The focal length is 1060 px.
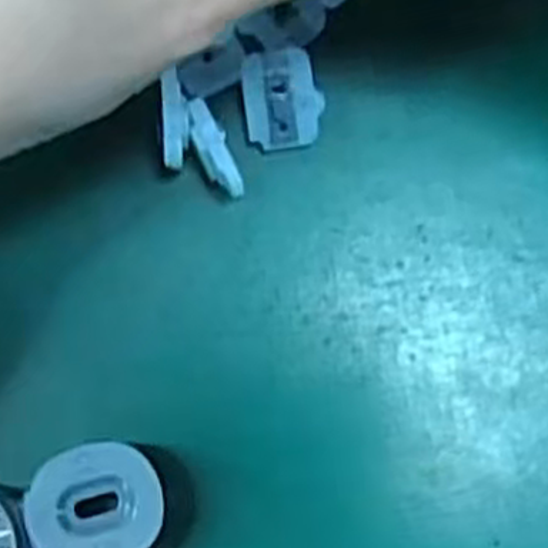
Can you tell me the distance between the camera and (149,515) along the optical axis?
21.5 cm

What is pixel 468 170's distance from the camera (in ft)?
0.83

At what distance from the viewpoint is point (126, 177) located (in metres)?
0.24

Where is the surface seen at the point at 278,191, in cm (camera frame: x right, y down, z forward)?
(0.1, -1.9, 24.6)

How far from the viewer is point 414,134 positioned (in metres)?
0.25

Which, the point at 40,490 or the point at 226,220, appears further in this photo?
the point at 226,220

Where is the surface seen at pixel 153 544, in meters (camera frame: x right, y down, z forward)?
(-0.025, 0.056, 0.215)

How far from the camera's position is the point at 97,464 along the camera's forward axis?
0.22 metres

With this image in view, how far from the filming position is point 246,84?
0.24 meters

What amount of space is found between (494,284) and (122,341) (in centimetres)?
9.0

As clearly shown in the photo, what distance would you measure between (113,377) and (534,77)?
0.397 ft

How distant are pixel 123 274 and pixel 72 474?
0.05 m

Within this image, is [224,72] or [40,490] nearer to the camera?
[40,490]

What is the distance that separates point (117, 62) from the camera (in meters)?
0.17

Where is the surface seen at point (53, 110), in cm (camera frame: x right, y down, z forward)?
(-3.7, -2.8, 17.8)

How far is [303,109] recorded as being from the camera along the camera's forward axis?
0.24 metres

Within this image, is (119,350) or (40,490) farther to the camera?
(119,350)

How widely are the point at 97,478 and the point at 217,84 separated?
91mm

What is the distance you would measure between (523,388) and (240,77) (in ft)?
0.33

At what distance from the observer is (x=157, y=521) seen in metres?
0.21

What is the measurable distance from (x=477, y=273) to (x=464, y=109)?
3.9 centimetres
